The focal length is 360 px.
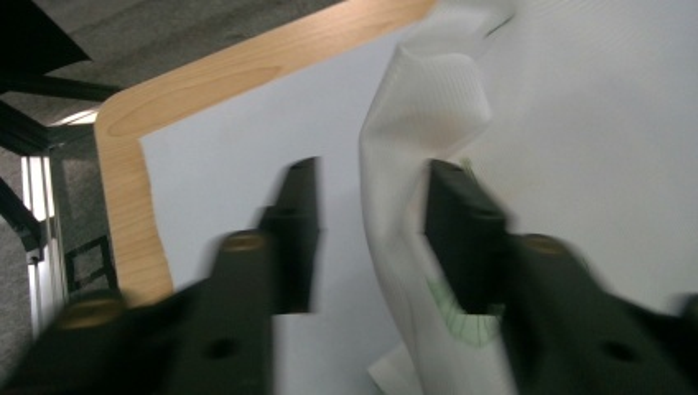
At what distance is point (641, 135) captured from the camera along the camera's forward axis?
0.657 feet

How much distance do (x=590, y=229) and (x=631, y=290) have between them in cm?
3.3

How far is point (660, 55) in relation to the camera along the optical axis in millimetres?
217

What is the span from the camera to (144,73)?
109.0 cm

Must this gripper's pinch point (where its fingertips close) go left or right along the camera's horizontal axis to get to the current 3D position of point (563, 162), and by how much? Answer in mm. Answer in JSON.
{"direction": "right", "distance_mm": 110}

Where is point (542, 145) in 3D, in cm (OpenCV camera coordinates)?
(11.1, -3.0, 20.4)

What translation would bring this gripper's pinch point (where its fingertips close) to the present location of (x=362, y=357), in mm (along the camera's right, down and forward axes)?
(-3, 76, 62)

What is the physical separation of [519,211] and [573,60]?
109 millimetres

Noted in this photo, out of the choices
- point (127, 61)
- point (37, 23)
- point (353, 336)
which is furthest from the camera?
point (127, 61)

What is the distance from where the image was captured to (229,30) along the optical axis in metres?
1.12

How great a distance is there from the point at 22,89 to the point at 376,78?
105.3cm

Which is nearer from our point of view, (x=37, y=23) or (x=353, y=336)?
(x=353, y=336)

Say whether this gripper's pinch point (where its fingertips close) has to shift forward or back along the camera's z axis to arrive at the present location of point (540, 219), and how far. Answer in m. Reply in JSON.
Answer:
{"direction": "forward", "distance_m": 0.078}

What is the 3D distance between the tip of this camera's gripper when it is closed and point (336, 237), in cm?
8.9

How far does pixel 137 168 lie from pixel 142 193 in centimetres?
1.9

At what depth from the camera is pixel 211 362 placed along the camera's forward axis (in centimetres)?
5.0

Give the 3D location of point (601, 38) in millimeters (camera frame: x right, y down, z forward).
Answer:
(160, -101, 225)

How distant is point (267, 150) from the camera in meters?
0.22

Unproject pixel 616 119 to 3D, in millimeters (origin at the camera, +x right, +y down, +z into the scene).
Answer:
(155, -45, 205)

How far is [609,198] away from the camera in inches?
7.47

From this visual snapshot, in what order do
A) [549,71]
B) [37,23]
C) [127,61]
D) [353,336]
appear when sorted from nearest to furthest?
[353,336] < [549,71] < [37,23] < [127,61]

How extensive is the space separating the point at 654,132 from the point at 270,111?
0.740 ft

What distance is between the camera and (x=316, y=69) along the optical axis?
0.24 meters

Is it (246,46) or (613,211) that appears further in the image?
(246,46)

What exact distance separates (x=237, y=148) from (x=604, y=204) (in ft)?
0.69

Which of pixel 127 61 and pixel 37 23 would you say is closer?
pixel 37 23

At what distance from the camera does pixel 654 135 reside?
20.0 centimetres
